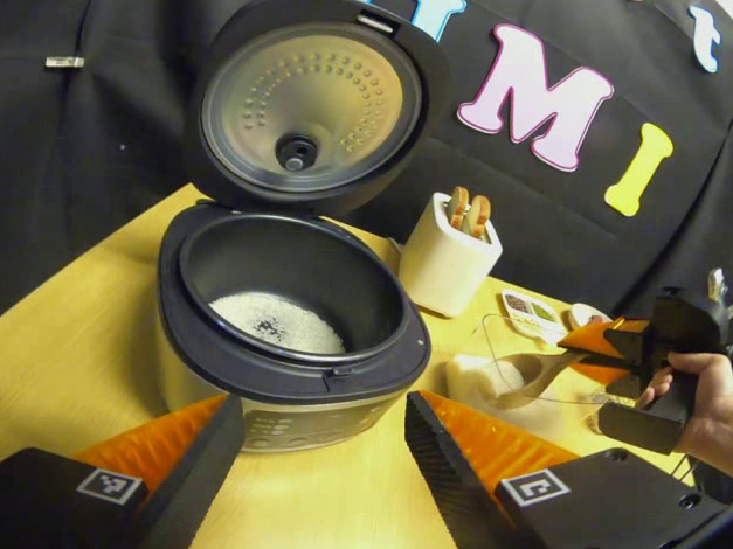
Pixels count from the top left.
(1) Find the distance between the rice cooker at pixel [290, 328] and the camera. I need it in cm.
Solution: Somewhere near 39.9cm.
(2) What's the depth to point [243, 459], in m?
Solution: Point [243, 459] sits about 0.297m away.
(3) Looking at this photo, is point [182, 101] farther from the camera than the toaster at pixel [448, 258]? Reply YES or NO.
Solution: YES
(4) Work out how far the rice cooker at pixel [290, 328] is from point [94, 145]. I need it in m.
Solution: roughly 0.742m
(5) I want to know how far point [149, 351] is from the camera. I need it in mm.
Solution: Point [149, 351] sits about 350mm away.
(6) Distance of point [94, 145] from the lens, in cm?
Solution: Roughly 66.4cm.
